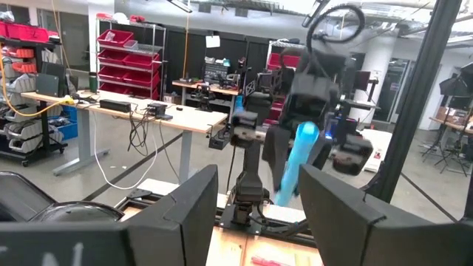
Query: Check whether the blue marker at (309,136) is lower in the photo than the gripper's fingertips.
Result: No.
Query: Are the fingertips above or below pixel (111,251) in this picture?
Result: The fingertips appear above pixel (111,251) in the picture.
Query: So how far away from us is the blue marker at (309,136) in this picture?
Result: Roughly 24.8 cm from the viewpoint.
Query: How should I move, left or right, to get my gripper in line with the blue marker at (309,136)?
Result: It's right for the blue marker at (309,136).
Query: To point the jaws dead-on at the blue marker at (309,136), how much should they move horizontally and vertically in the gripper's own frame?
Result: Move the gripper 6.3 cm right and 3.1 cm down.
